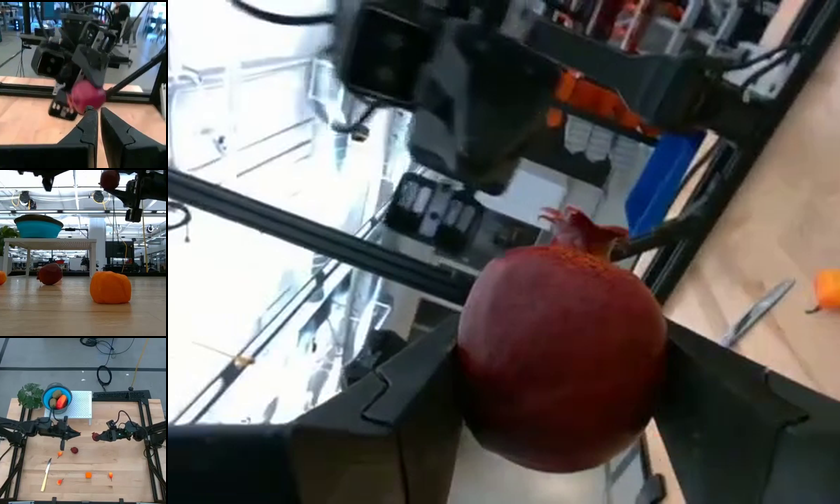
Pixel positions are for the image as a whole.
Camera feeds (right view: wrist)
From the camera, how far is the dark red fruit at (x=563, y=349)? Report lengths in centimetres. Answer in JSON. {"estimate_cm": 8}
Hey, which is nearer the camera, point (x=170, y=245) or point (x=285, y=126)? Answer in JSON. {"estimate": "point (x=170, y=245)"}
depth from camera for point (x=228, y=43)
Report lengths in centimetres. Answer in JSON. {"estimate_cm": 297}
How far back from the lens is point (x=643, y=142)? Report lengths in centimetres. Answer in JSON. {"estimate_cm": 253}
Tell me the distance from the camera to point (x=597, y=97). Report lengths in centimetres. Answer in JSON. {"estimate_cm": 237}
What's the depth to point (x=837, y=126)? Report lengths in centimetres. Answer in JSON. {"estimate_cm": 41}
Can you estimate how far the dark red fruit at (x=563, y=349) is from point (x=643, y=142)? Report lengths in centimetres. Answer in JSON. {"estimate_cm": 265}
